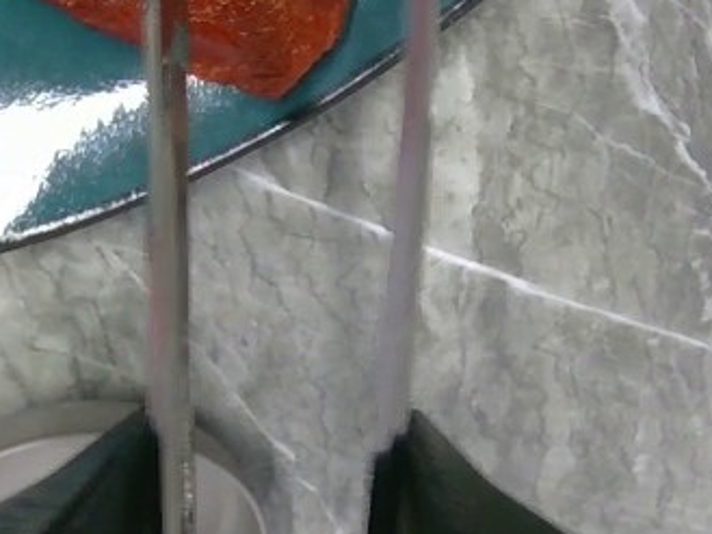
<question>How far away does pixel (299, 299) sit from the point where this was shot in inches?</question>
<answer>9.7</answer>
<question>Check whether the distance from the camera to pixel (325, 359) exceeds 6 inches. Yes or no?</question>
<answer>yes</answer>
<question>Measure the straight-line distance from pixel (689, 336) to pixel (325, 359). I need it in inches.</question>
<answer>4.2</answer>
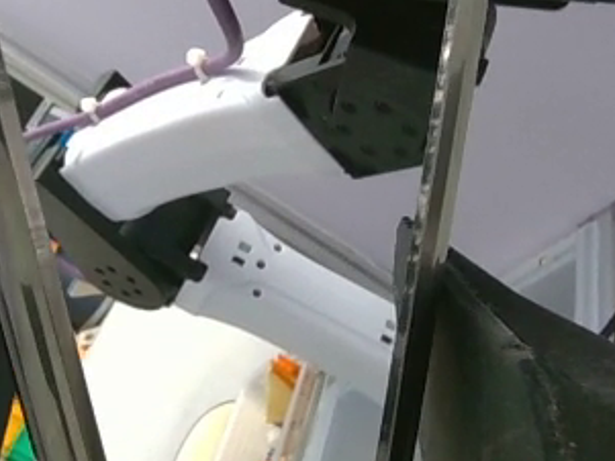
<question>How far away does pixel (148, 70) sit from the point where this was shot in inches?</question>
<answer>30.9</answer>
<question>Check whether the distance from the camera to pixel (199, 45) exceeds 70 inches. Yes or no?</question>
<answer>no</answer>
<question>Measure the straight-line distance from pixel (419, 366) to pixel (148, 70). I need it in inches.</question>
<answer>28.0</answer>
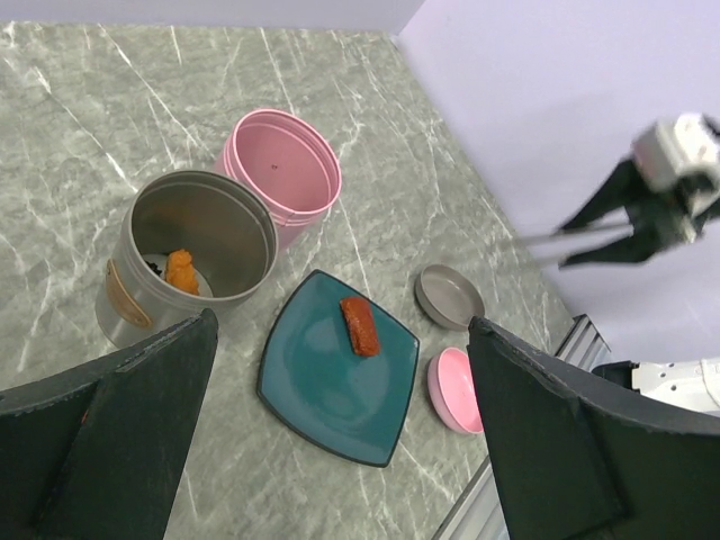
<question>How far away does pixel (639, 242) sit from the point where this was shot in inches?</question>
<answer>14.9</answer>
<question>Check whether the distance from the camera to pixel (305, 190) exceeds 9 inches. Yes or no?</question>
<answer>yes</answer>
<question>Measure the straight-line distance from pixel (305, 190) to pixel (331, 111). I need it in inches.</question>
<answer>11.6</answer>
